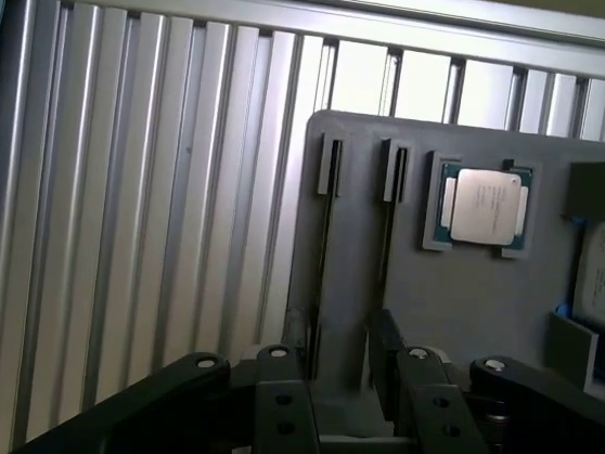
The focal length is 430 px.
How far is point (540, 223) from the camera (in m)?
0.26
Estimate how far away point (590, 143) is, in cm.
26.0
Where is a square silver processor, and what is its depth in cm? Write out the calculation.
Location: (484, 207)
Endpoints: (444, 201), (523, 211)
Apparent size = √((523 - 444)² + (211 - 201)²) = 80 px
Physical size ≈ 4.7 cm
Depth = focal length · physical size / apparent size = 430 · 4.7 / 80 = 25.3 cm
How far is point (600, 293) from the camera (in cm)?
23.5
